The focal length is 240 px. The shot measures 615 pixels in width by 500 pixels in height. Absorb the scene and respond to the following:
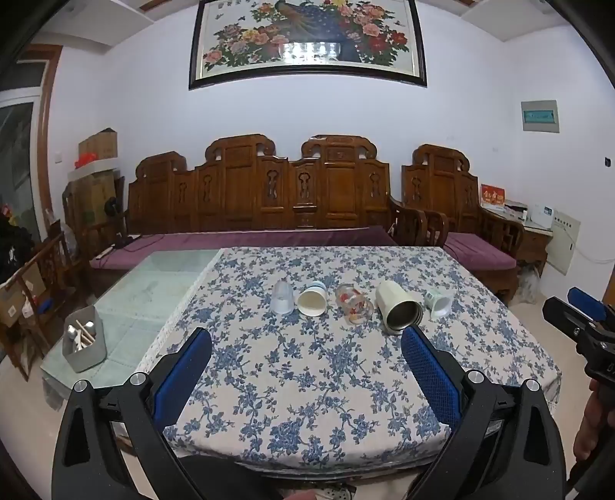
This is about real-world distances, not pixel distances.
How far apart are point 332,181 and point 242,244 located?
2.424 feet

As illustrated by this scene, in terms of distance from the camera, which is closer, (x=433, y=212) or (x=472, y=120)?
(x=433, y=212)

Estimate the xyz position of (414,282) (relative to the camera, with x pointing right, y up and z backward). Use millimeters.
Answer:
(349, -69, -709)

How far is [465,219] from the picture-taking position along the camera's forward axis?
1.535 meters

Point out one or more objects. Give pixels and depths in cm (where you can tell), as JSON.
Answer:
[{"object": "cream tumbler", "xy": [398, 305]}, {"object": "white paper cup", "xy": [312, 300], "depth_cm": 56.6}, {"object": "table", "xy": [499, 346], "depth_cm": 40.8}, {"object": "printed glass", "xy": [354, 303]}, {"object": "small white cup", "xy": [440, 302], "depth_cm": 53.0}, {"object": "clear plastic cup", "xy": [282, 297]}]

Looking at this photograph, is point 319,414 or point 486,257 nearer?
point 319,414

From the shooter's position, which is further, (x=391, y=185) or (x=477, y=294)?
(x=391, y=185)

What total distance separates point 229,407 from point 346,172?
1.531m

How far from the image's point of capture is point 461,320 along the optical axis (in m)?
0.517

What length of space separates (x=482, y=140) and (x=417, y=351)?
2207 millimetres

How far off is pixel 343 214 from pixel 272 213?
0.487 m

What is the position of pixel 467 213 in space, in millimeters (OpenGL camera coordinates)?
(1266, 382, -1534)

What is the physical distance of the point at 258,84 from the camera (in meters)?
1.336

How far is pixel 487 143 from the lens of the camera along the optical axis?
139.0 cm

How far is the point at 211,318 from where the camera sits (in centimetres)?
55.5

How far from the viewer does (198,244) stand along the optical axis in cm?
134.8

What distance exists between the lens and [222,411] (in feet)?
1.059

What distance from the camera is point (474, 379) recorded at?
0.062 meters
